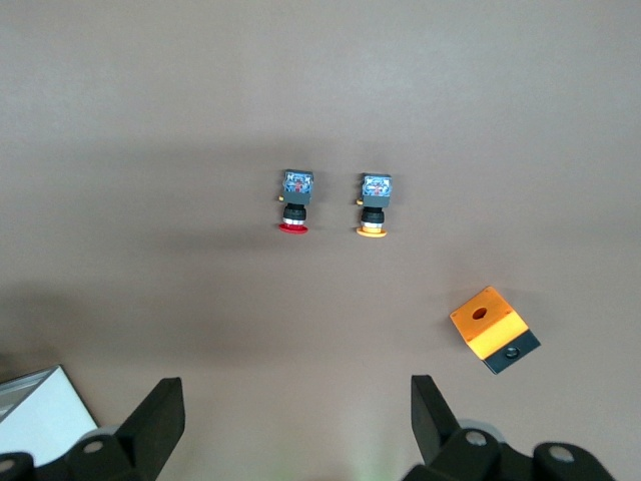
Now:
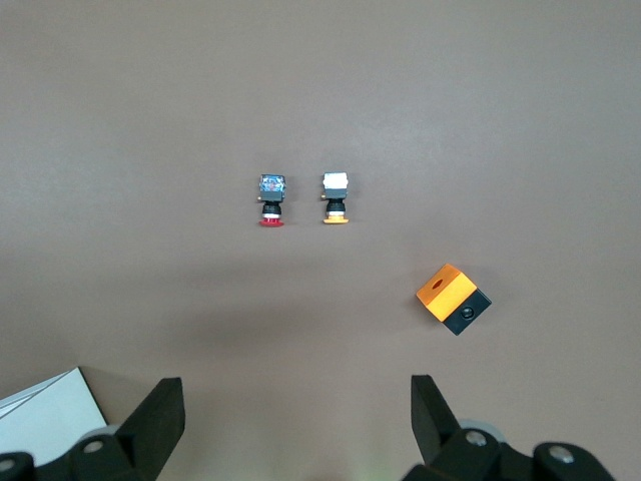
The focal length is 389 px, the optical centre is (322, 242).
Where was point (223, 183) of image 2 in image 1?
[236, 174]
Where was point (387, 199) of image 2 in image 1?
[433, 210]
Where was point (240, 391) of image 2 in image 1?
[244, 398]
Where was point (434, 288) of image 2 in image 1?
[475, 318]
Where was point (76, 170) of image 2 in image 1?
[46, 141]
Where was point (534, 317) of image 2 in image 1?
[573, 347]
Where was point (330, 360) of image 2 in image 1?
[345, 375]
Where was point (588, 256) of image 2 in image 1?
out of view
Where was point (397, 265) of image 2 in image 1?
[433, 283]
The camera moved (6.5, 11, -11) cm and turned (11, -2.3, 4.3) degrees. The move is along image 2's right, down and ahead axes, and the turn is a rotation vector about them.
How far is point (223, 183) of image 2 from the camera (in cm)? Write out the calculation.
Match in image 1: (236, 174)
Lens distortion: small
With the camera's turn undone = (236, 174) rotated by (-11, 2.3, -4.3) degrees = (251, 255)
Parallax in y = 255 − 183 = 72 px
Pixels from centre = 255 − 242 = 13 px
Depth = (focal length × move down − pixels from centre × move ahead) / parallax = (389 × 11 − 13 × (-11)) / 72 = (4279 − (-143)) / 72 = 4422 / 72 = 61.4 cm
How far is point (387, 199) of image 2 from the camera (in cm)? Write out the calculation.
Match in image 1: (433, 210)
Lens distortion: small
With the camera's turn undone = (433, 210) rotated by (-11, 2.3, -4.3) degrees = (450, 276)
Parallax in y = 276 − 199 = 77 px
Pixels from centre = 276 − 242 = 34 px
Depth = (focal length × move down − pixels from centre × move ahead) / parallax = (389 × 11 − 34 × (-11)) / 77 = (4279 − (-374)) / 77 = 4653 / 77 = 60.4 cm
